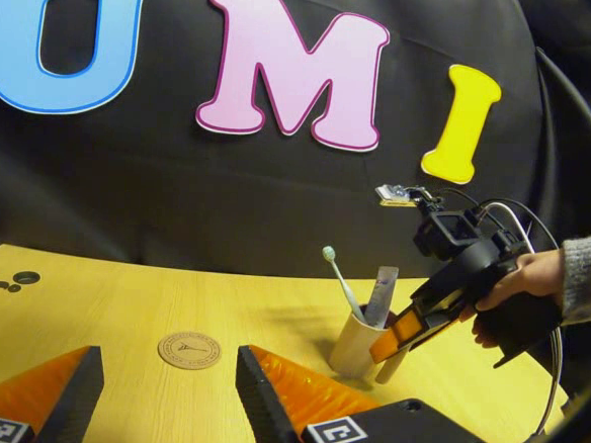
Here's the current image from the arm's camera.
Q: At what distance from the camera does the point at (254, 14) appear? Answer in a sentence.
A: From the lens, the point at (254, 14) is about 0.461 meters away.
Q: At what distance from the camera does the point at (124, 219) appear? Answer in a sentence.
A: From the lens, the point at (124, 219) is about 0.567 meters away.
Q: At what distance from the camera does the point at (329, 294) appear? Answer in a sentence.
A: From the lens, the point at (329, 294) is about 0.718 meters away.
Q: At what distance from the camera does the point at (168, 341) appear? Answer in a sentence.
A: From the lens, the point at (168, 341) is about 0.423 meters away.
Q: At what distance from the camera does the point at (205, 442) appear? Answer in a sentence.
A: From the lens, the point at (205, 442) is about 0.258 meters away.
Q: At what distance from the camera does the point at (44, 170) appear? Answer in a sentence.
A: From the lens, the point at (44, 170) is about 0.457 meters away.
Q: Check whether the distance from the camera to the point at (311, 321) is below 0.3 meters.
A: no
